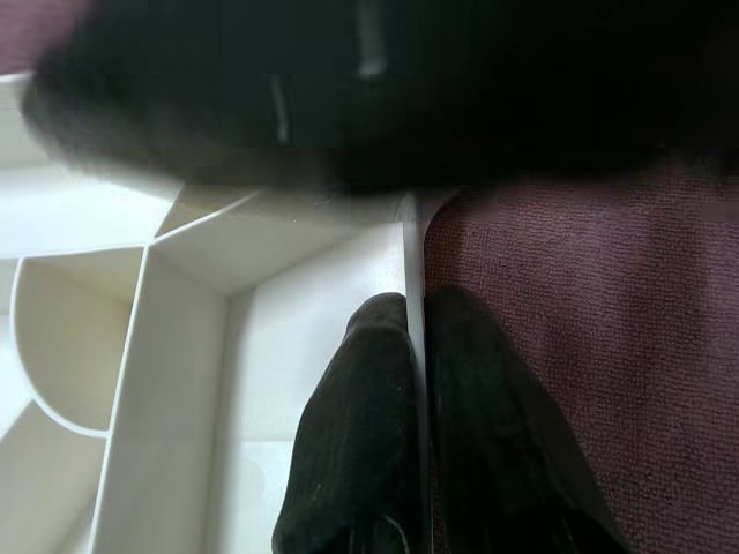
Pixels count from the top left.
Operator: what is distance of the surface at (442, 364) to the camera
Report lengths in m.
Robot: Close to 0.071 m.
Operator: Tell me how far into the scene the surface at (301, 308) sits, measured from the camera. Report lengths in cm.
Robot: It's about 12.8 cm away.
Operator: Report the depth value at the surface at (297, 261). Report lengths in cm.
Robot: About 13.1 cm.
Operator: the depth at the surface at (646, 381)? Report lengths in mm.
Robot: That's 99 mm.
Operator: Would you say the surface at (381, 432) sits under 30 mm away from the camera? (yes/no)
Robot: No.
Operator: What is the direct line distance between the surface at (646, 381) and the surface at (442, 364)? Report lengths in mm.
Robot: Around 55 mm.
